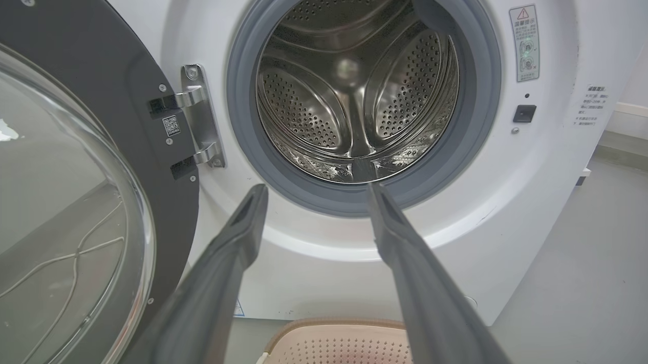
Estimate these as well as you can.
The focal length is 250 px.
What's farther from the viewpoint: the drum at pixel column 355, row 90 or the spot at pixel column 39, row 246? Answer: The drum at pixel column 355, row 90.
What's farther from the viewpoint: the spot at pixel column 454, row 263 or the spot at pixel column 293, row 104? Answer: The spot at pixel column 293, row 104.
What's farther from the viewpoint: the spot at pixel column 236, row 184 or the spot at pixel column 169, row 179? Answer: The spot at pixel column 236, row 184.
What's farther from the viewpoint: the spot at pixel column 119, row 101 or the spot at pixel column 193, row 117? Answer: The spot at pixel column 193, row 117.
